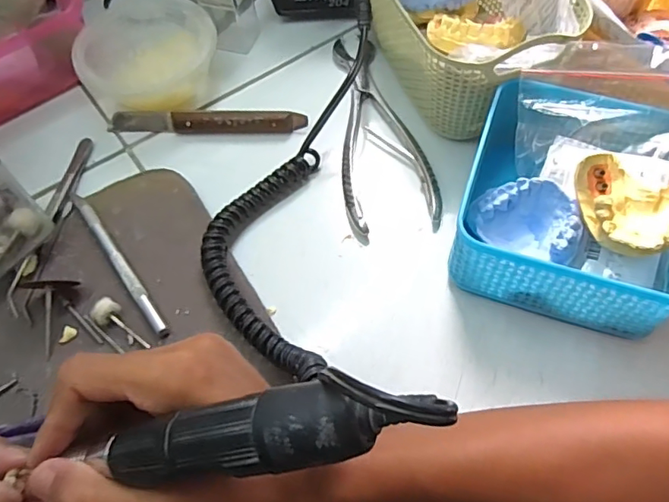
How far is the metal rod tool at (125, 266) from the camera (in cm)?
33.9
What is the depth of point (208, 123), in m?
0.40
